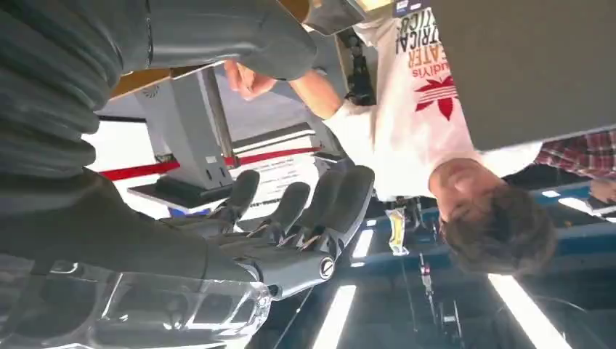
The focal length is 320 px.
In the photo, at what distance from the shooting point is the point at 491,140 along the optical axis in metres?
0.225

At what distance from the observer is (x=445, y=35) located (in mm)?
254
